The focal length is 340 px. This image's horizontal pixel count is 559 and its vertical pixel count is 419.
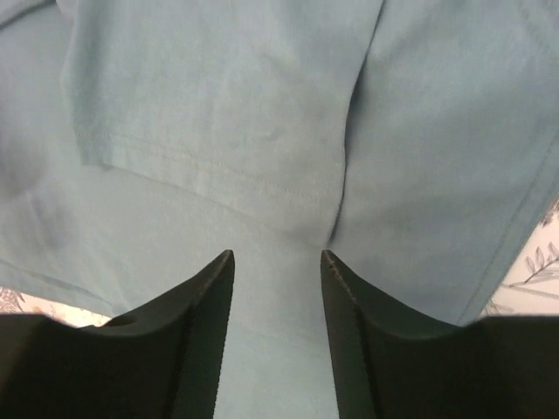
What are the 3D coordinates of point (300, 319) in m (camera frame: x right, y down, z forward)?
(0.012, 0.065, 0.211)

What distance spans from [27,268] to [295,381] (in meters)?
0.30

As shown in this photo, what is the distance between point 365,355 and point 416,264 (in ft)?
0.35

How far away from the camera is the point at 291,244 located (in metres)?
0.20

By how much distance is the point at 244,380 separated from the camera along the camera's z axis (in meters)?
0.25

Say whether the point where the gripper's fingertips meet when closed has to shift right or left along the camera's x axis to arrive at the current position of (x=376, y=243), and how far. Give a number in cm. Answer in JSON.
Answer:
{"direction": "right", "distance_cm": 5.1}

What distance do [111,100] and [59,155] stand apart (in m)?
0.08

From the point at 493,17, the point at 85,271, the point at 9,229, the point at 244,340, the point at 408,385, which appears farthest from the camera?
the point at 9,229

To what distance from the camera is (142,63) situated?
20.8 centimetres

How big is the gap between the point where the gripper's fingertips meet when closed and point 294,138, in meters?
0.07

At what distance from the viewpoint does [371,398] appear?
0.225 feet

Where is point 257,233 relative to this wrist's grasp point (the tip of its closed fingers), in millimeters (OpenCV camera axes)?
(-12, -7, 57)

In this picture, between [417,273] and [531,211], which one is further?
[417,273]

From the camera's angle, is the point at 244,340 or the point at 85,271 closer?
the point at 244,340

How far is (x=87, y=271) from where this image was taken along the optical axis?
30.2 cm

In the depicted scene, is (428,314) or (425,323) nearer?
(425,323)

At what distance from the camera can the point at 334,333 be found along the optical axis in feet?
0.37

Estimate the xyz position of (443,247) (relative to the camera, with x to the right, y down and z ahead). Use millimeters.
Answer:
(77, 16, 161)

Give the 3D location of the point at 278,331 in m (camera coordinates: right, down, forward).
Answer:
(-0.001, 0.076, 0.222)

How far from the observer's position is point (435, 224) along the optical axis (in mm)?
159

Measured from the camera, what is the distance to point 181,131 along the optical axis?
21.0cm

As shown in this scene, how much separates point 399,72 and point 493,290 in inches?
4.21

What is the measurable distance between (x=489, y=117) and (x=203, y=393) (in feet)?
0.48

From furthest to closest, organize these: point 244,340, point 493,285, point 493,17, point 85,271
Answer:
point 85,271 → point 244,340 → point 493,285 → point 493,17

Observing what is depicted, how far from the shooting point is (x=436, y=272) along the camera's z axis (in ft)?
0.54

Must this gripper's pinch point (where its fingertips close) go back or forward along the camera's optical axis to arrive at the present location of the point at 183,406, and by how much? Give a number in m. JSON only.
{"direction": "back", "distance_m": 0.073}
